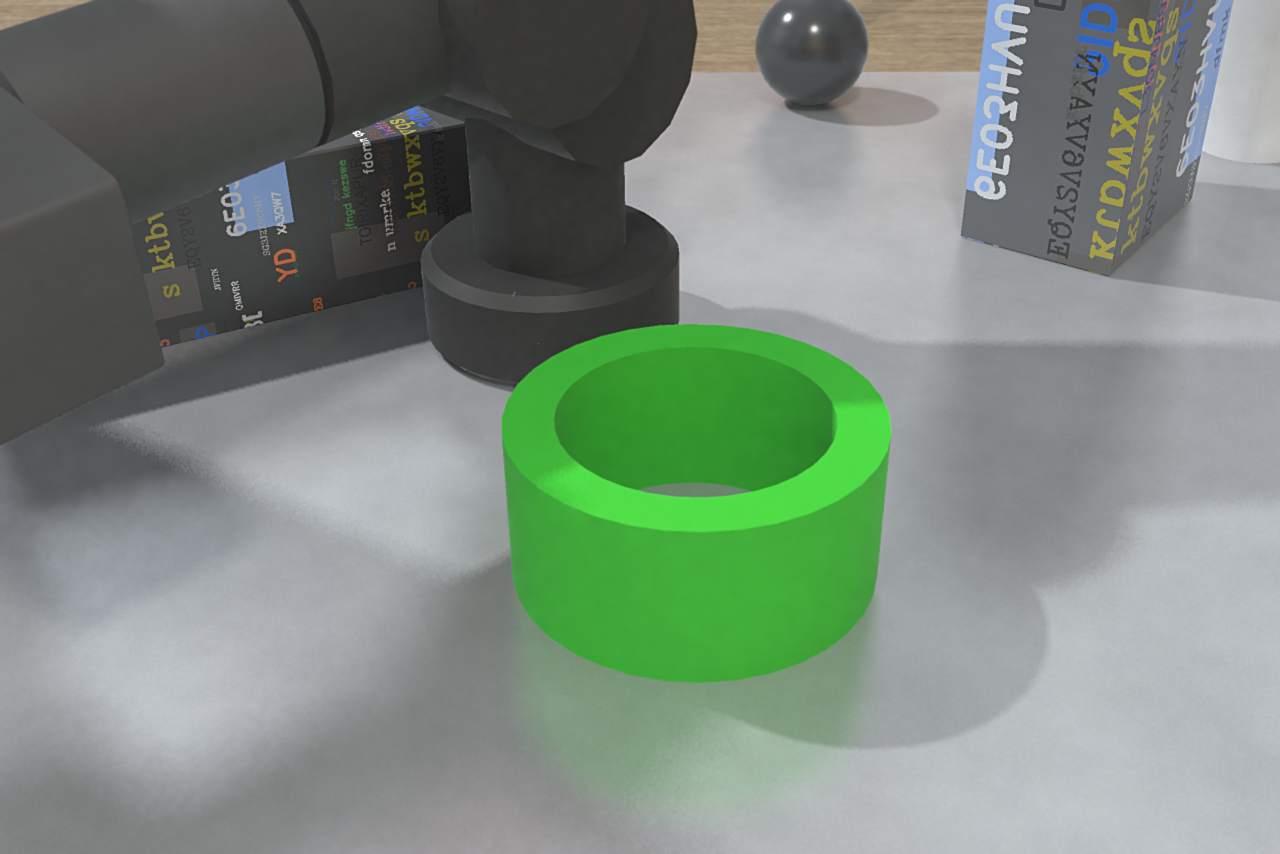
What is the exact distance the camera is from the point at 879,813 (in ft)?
1.067

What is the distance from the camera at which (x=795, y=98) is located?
2.322ft

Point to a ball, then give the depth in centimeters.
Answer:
[811,49], 68.5 centimeters

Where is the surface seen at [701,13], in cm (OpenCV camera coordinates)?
(17.0, -114.6, 392.8)

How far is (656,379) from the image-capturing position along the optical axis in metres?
0.417

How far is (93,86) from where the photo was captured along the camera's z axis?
12.93 inches

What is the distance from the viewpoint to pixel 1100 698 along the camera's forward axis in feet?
1.168

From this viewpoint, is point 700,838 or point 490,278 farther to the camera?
point 490,278

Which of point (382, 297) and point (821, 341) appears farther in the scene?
point (382, 297)

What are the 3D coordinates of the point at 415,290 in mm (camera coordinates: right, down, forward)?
(-87, -53, 552)

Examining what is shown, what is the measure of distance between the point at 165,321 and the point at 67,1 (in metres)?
4.069

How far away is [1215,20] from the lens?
55.8cm

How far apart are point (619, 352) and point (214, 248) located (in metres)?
0.180

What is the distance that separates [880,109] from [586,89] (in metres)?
0.336

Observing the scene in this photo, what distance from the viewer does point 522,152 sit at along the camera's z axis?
0.460 metres

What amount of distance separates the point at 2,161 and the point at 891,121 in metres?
0.492

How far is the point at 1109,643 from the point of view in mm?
373

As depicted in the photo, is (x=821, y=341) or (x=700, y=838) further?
(x=821, y=341)
